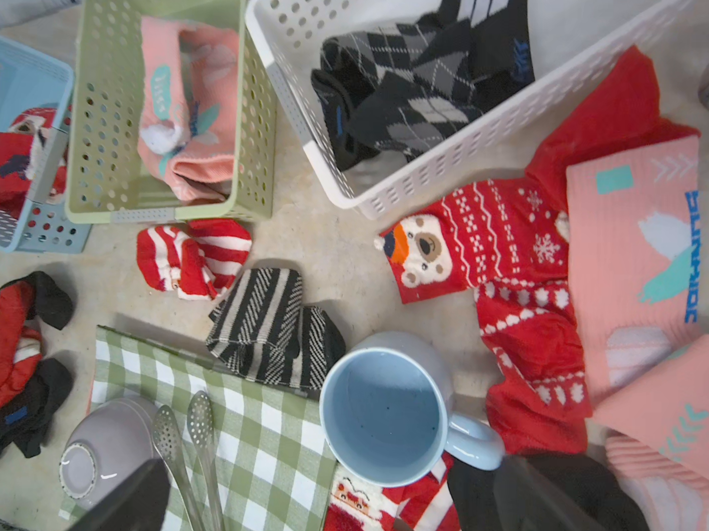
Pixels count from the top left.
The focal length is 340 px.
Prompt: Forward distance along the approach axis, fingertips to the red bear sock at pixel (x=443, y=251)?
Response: Roughly 21.4 centimetres.

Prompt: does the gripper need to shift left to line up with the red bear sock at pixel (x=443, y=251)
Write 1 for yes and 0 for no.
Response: 0

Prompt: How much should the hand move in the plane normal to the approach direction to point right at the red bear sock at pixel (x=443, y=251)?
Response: Right 9.4 centimetres; down 2.9 centimetres.

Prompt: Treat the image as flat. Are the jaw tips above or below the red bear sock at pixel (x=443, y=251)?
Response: Below.

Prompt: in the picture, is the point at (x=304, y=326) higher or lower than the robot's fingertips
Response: Higher.

